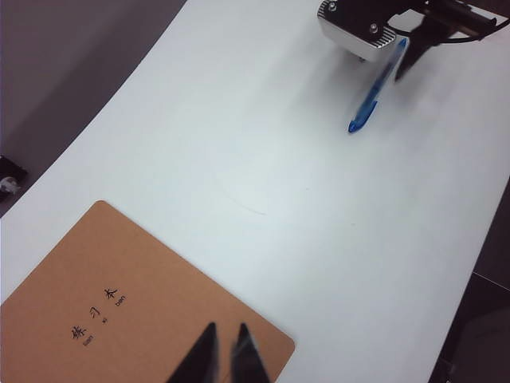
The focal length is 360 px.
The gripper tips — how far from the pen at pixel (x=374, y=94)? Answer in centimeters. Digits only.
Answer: 37.9
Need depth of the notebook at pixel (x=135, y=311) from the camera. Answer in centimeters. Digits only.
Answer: 34.4
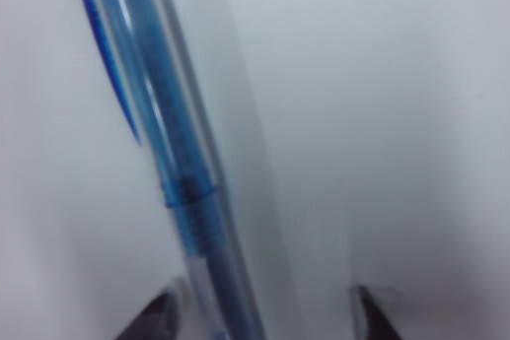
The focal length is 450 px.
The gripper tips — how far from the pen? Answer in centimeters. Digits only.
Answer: 4.1
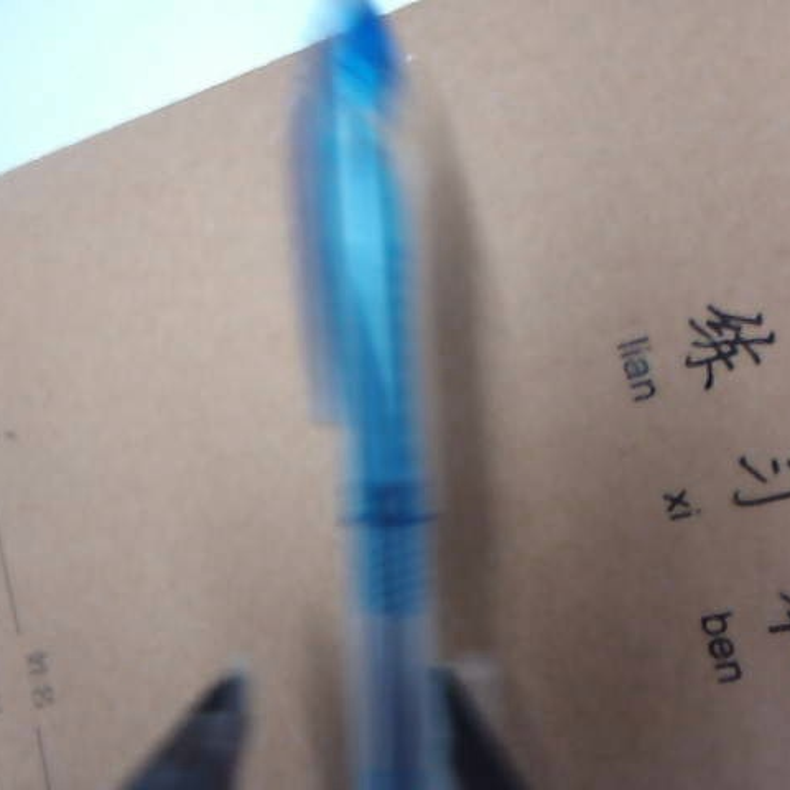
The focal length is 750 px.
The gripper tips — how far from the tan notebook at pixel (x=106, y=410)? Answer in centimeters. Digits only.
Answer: 7.4
